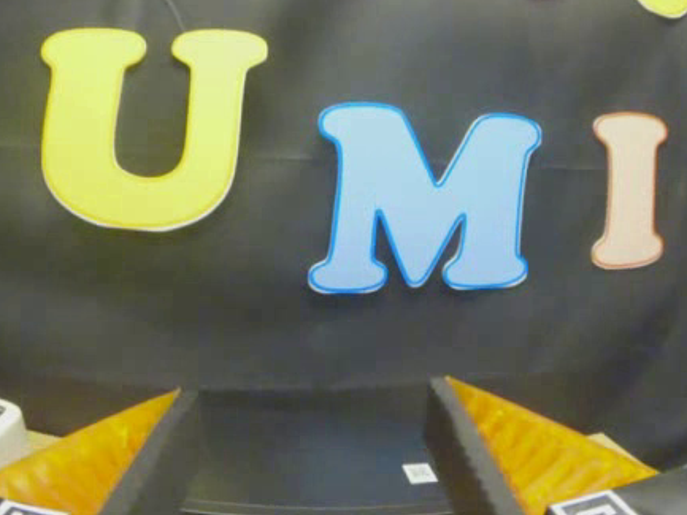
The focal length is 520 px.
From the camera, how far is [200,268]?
0.628 m

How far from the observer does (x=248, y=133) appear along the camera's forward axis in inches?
23.11

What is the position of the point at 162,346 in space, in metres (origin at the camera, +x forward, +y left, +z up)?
(0.656, 0.242, -0.145)

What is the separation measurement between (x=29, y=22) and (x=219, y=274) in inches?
18.36

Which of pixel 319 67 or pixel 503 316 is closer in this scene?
pixel 319 67

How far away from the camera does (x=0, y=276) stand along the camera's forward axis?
0.600 meters

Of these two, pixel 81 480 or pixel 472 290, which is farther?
pixel 472 290

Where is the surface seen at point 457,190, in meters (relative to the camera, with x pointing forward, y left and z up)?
(0.635, -0.148, 0.093)

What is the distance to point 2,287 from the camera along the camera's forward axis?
60.4 centimetres

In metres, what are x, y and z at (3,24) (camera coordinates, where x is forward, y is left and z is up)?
(0.502, 0.460, 0.339)

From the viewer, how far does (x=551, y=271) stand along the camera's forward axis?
69.6 centimetres

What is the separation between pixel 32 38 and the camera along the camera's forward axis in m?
0.515

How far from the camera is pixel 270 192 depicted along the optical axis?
0.608 m

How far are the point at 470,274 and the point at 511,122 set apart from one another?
0.772 ft

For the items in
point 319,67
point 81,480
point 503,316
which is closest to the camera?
point 81,480

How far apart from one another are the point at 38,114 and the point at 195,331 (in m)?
0.388

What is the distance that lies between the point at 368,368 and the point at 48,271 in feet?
1.523

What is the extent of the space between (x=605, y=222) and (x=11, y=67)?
2.871 ft

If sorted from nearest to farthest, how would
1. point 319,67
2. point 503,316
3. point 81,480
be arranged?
point 81,480 < point 319,67 < point 503,316

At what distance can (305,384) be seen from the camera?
69.7cm

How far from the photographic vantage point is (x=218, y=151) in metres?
0.587

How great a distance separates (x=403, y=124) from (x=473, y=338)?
0.356 m
